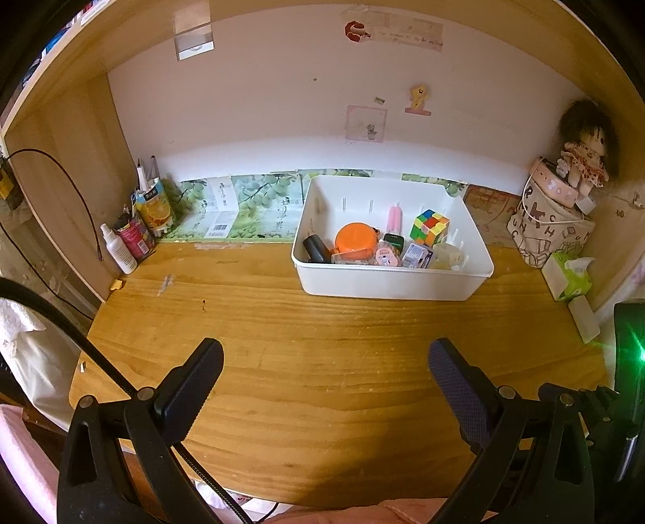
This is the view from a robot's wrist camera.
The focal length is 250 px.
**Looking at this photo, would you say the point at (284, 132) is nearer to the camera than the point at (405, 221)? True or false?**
True.

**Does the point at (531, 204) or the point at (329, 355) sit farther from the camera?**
The point at (531, 204).

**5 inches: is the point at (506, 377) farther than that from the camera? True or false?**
True.

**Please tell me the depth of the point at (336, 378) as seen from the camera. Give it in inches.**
12.4 inches.

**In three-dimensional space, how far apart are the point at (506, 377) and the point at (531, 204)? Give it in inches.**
14.7 inches.

